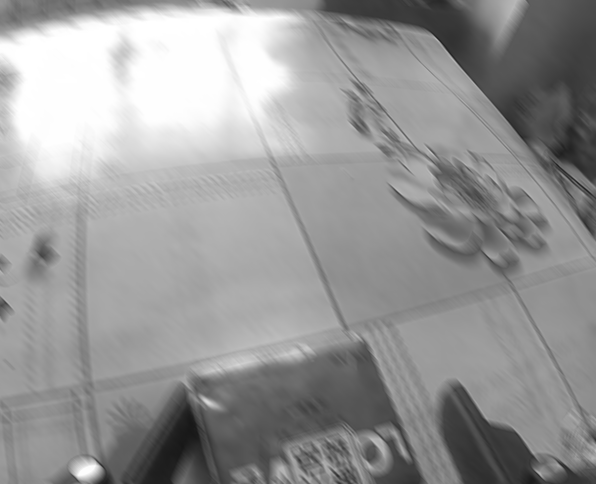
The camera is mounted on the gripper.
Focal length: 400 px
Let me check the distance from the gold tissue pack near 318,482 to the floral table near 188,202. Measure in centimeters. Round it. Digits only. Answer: 14
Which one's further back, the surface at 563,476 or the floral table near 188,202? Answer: floral table near 188,202
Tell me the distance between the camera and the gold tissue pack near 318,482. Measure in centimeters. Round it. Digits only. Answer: 9
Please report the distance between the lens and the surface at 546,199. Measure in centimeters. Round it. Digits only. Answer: 26
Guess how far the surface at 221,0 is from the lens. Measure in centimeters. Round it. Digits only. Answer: 175
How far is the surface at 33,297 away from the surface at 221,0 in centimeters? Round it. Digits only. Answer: 206
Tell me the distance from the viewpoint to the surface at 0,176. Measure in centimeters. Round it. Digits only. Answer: 18
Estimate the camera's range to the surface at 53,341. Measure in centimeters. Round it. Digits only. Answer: 13
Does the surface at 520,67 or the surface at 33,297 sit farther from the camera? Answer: surface at 520,67
